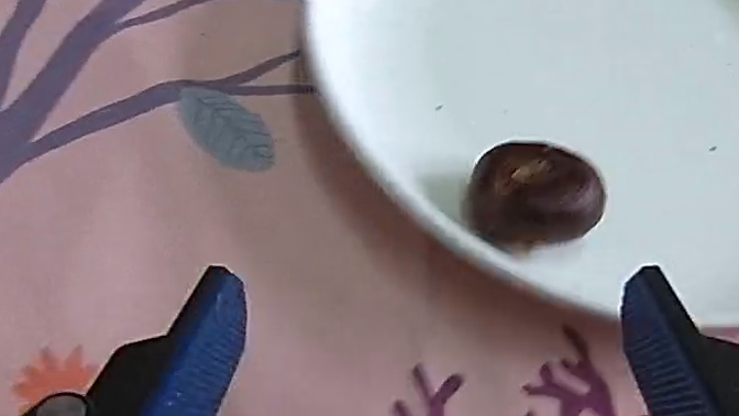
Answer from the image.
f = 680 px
Confirm or deny: the dark brown fruit located at <529, 192> is wider than 2 centimeters. Answer yes or no.
yes
what depth is the white plate at
Tell me briefly.
It's roughly 26.5 centimeters from the lens.
From the camera, how far is the dark brown fruit located at <529, 192>? Tell me briefly.
Its depth is about 19.8 centimeters.
